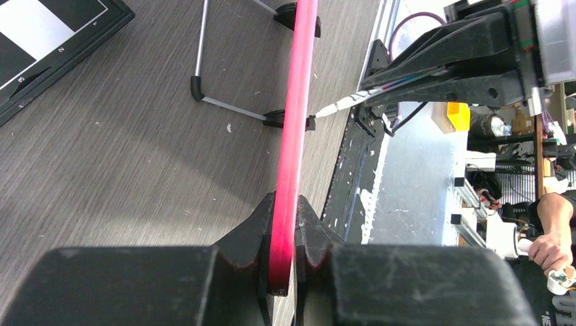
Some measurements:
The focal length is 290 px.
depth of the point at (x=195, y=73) Roughly 31.2 cm.
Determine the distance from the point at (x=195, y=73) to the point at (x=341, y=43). Roughly 29.8 cm.
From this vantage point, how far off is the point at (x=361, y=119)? Roughly 51.6 cm.
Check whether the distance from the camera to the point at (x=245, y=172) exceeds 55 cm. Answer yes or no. No.
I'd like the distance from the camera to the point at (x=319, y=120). Roughly 45.3 cm.
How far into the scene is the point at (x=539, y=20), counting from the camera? Roughly 16.8 cm.
